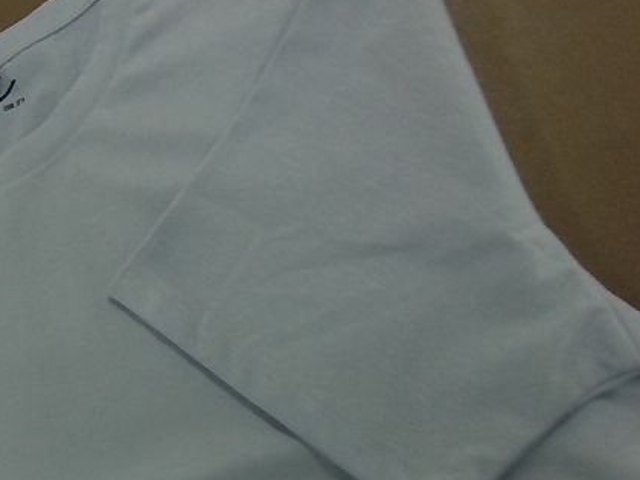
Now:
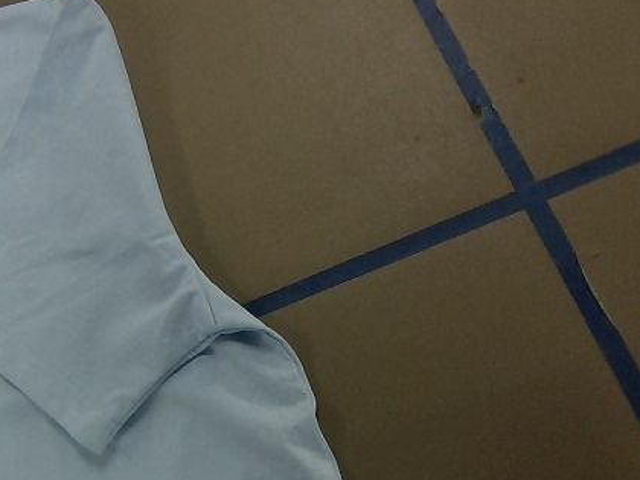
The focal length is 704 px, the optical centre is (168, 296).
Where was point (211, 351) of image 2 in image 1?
[616, 393]
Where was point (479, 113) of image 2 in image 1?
out of view
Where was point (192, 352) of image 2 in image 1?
[588, 395]
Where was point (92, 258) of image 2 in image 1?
[403, 256]
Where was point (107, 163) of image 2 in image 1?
[418, 125]
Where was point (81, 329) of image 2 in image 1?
[395, 357]
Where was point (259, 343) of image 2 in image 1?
out of view
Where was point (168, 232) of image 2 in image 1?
[534, 220]
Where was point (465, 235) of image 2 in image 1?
out of view
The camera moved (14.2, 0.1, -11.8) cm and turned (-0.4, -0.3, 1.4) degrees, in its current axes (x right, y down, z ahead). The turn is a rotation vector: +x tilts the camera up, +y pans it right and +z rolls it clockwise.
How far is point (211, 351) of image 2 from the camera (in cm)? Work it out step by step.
Match in image 1: (616, 393)
Lens distortion: small
Without the rotation = (616, 393) rotated by (0.4, 0.3, -1.4) degrees = (623, 377)
Disparity in x = 623 - 211 = 412 px
Pixels from centre = 623 - 168 = 455 px
Depth = (focal length * move right - pixels from centre * move ahead) / disparity = (704 * 14.2 - 455 * (-11.8)) / 412 = (9996.8 - (-5369)) / 412 = 15365.8 / 412 = 37.3 cm
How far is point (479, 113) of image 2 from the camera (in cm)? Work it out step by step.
Match in image 1: out of view, so can't triangulate
Depth by eye ~ 35.3 cm
